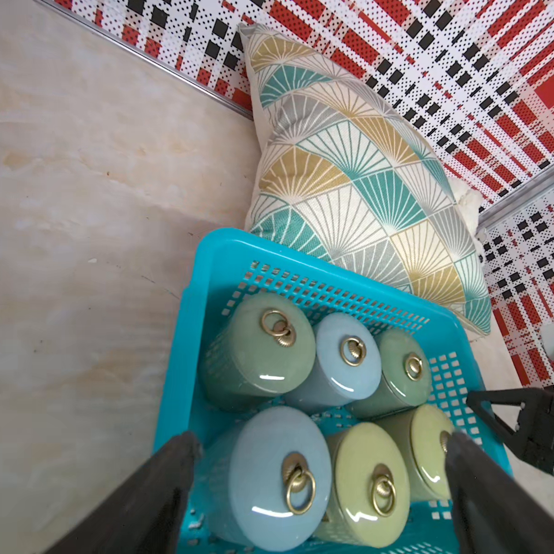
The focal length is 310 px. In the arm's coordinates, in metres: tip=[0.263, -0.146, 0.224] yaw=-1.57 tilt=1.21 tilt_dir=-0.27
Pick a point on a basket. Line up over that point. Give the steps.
Basket: at (243, 264)
Spot straight below the gripper: (150, 495)
Gap right in the picture: about 0.009 m
Gap up in the picture: about 0.151 m
Picture right, in the arm's axes = (cos(yaw), sin(yaw)) = (cos(-1.57), sin(-1.57)) = (0.001, -1.000)
Picture up, in the arm's axes = (-sin(yaw), cos(yaw)) = (1.000, 0.001)
Move = gap right * picture right + gap up * picture up = 0.009 * (0.001, -1.000) + 0.151 * (1.000, 0.001) = (0.151, -0.009) m
New position = tip + move = (0.263, -0.146) + (0.151, -0.009) = (0.414, -0.155) m
Distance to move = sqrt(0.151^2 + (-0.009)^2) = 0.151 m
Lined up to begin with (within 0.02 m)? 0.151 >= 0.02, so no
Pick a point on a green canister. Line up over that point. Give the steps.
Green canister: at (258, 358)
Spot straight below the gripper: (150, 495)
Gap right in the picture: about 0.033 m
Gap up in the picture: about 0.078 m
Picture right, in the arm's axes = (cos(yaw), sin(yaw)) = (cos(-1.57), sin(-1.57)) = (0.001, -1.000)
Picture up, in the arm's axes = (-sin(yaw), cos(yaw)) = (1.000, 0.001)
Move = gap right * picture right + gap up * picture up = 0.033 * (0.001, -1.000) + 0.078 * (1.000, 0.001) = (0.078, -0.033) m
New position = tip + move = (0.263, -0.146) + (0.078, -0.033) = (0.341, -0.179) m
Distance to move = sqrt(0.078^2 + (-0.033)^2) = 0.085 m
Lined up to begin with (within 0.02 m)? 0.085 >= 0.02, so no
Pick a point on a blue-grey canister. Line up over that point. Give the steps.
Blue-grey canister: at (345, 376)
Spot straight below the gripper: (150, 495)
Gap right in the picture: about 0.118 m
Gap up in the picture: about 0.084 m
Picture right, in the arm's axes = (cos(yaw), sin(yaw)) = (cos(-1.57), sin(-1.57)) = (0.001, -1.000)
Picture up, in the arm's axes = (-sin(yaw), cos(yaw)) = (1.000, 0.001)
Move = gap right * picture right + gap up * picture up = 0.118 * (0.001, -1.000) + 0.084 * (1.000, 0.001) = (0.084, -0.118) m
New position = tip + move = (0.263, -0.146) + (0.084, -0.118) = (0.347, -0.264) m
Distance to move = sqrt(0.084^2 + (-0.118)^2) = 0.145 m
Lined up to begin with (within 0.02 m)? 0.145 >= 0.02, so no
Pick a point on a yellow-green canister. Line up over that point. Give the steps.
Yellow-green canister: at (369, 502)
Spot straight below the gripper: (150, 495)
Gap right in the picture: about 0.136 m
Gap up in the picture: about -0.003 m
Picture right, in the arm's axes = (cos(yaw), sin(yaw)) = (cos(-1.57), sin(-1.57)) = (0.001, -1.000)
Picture up, in the arm's axes = (-sin(yaw), cos(yaw)) = (1.000, 0.001)
Move = gap right * picture right + gap up * picture up = 0.136 * (0.001, -1.000) + (-0.003) * (1.000, 0.001) = (-0.003, -0.136) m
New position = tip + move = (0.263, -0.146) + (-0.003, -0.136) = (0.260, -0.282) m
Distance to move = sqrt((-0.003)^2 + (-0.136)^2) = 0.136 m
Lined up to begin with (within 0.02 m)? 0.136 >= 0.02, so no
